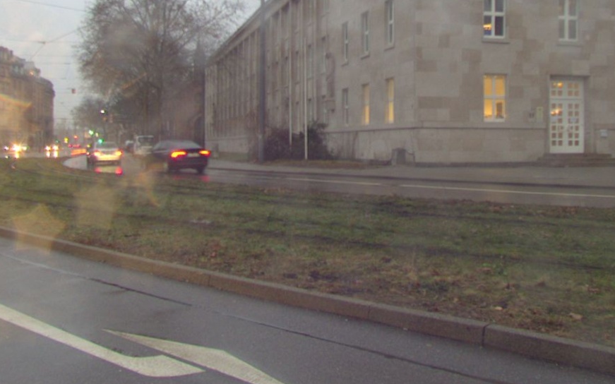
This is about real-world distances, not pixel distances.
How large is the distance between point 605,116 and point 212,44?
2950 centimetres

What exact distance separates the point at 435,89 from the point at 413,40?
219 cm

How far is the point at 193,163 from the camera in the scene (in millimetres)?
29276

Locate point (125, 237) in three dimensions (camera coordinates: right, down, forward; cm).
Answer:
(-254, 61, 986)

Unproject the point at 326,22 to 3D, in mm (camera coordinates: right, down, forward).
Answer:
(1146, -9984, 42022)

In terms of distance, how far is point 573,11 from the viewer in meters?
31.0

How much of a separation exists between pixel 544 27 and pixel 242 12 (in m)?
29.9

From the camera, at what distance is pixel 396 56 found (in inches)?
1217

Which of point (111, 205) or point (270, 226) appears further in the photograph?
point (111, 205)

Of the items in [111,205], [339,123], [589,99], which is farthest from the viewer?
[339,123]

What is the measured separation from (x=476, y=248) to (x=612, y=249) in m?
1.68

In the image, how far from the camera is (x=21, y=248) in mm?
9590

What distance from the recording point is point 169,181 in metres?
24.4

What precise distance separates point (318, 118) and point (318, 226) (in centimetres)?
3239

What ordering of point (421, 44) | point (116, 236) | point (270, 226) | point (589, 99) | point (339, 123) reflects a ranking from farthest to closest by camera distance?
point (339, 123), point (589, 99), point (421, 44), point (270, 226), point (116, 236)

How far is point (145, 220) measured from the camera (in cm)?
1224

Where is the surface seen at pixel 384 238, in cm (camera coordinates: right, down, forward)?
(108, 62, 1006)

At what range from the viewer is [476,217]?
1286 cm

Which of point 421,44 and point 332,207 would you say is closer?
point 332,207

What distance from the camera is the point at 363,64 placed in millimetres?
35053

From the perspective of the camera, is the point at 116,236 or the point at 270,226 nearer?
the point at 116,236

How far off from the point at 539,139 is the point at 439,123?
15.4 ft

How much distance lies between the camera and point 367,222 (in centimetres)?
1236
